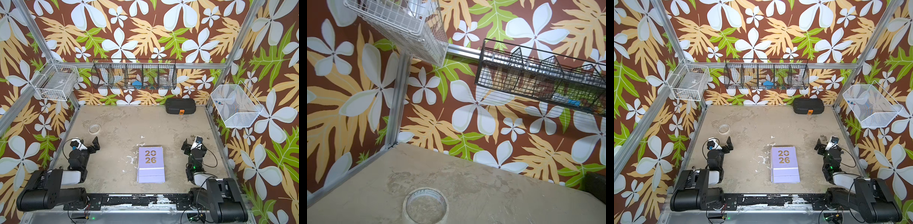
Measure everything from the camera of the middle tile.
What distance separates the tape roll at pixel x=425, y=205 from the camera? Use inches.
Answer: 8.6 in
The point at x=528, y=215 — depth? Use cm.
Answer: 24.8 cm
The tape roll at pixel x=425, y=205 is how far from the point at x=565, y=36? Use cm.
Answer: 55.8 cm
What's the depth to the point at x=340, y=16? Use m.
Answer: 0.208 m
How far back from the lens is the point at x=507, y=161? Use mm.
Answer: 450 mm
